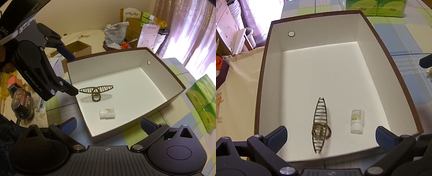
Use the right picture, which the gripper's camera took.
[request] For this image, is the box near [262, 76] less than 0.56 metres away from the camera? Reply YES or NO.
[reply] YES.
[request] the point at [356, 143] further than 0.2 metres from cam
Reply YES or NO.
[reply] YES.
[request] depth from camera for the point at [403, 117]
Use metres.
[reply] 0.236 metres.
